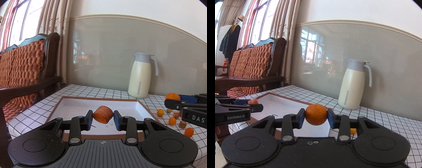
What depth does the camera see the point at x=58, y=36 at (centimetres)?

Somewhere near 60.5 centimetres.

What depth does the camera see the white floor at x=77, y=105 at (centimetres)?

Its depth is about 40.1 centimetres.

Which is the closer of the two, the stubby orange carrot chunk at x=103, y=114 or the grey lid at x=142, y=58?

That's the stubby orange carrot chunk.

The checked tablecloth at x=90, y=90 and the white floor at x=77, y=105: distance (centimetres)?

About 23.9 centimetres, straight-line.

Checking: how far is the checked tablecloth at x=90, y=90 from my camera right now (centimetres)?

I'd estimate 63.0 centimetres.

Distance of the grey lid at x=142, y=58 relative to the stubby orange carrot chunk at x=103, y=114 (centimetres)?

About 48.9 centimetres apart.

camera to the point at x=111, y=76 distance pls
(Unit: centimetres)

I'd estimate 70.6 centimetres.

